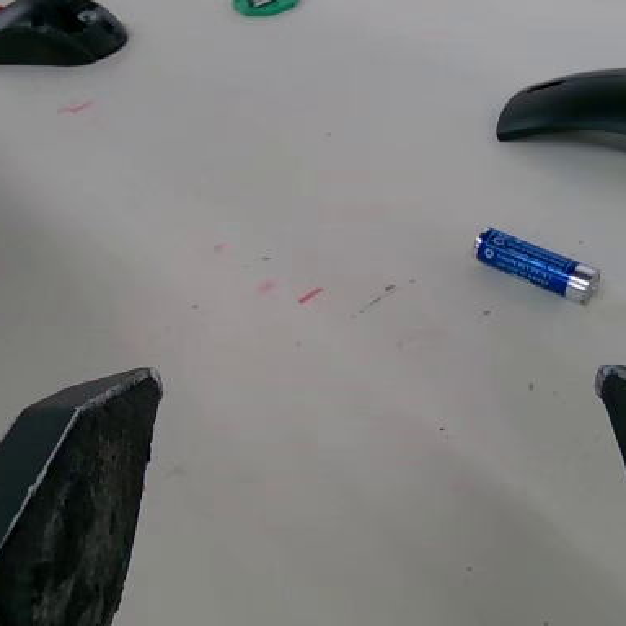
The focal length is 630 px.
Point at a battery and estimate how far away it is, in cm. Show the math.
Location: (511, 255)
Edges: (477, 242), (595, 289)
Apparent span = √((595 − 477)² + (289 − 242)²) = 127 px
Actual span ≈ 4.8 cm
Distance from the camera = focal length × actual span ÷ apparent span = 630 × 4.8 ÷ 127 = 23.8 cm
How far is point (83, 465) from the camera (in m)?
0.071
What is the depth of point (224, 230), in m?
0.287
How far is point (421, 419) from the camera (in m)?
0.211
